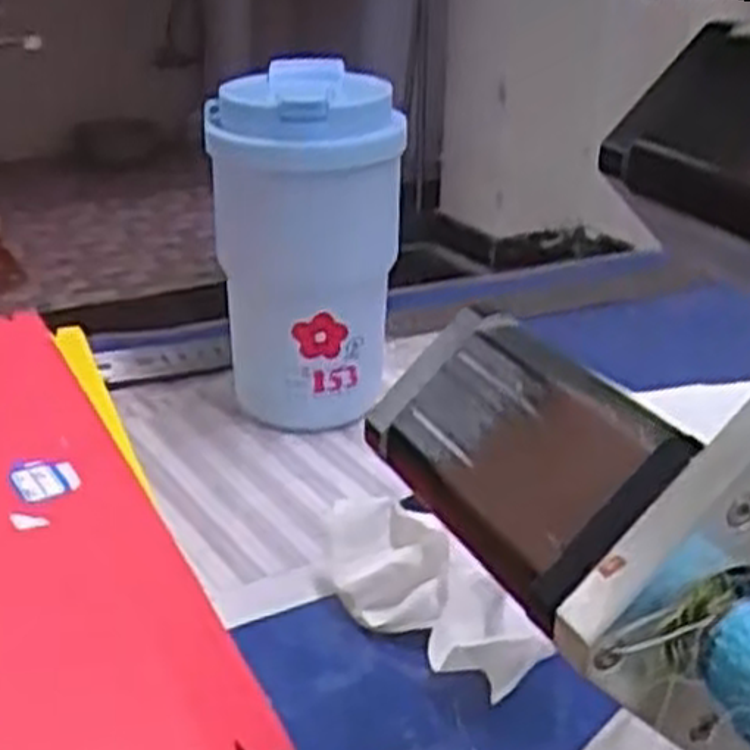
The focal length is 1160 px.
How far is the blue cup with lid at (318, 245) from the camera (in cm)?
54.0
